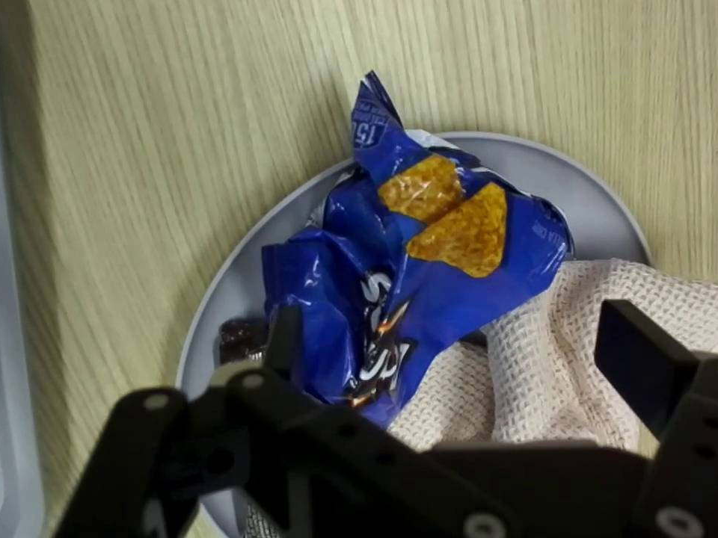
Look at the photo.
### Does the camera see the spot at pixel [7, 210] from a shorter distance than the pale cloth at [553, 373]?
yep

### From the camera's point of view, is the plate at [586, 213] more than 220 millimetres away?
yep

### whats closer to the camera the spot at pixel [491, 81] or the spot at pixel [361, 356]
spot at pixel [361, 356]

